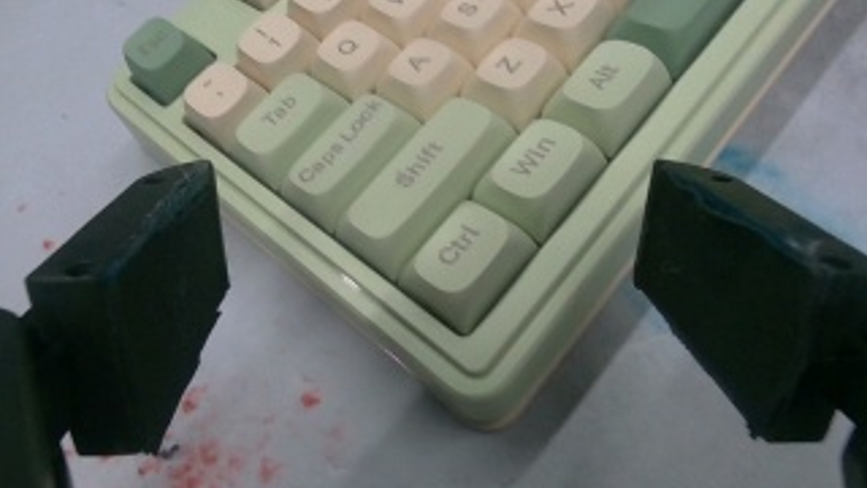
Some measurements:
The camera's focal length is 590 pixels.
### What's the Ctrl's width? (in millimetres) Format: JSON
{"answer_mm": 21}

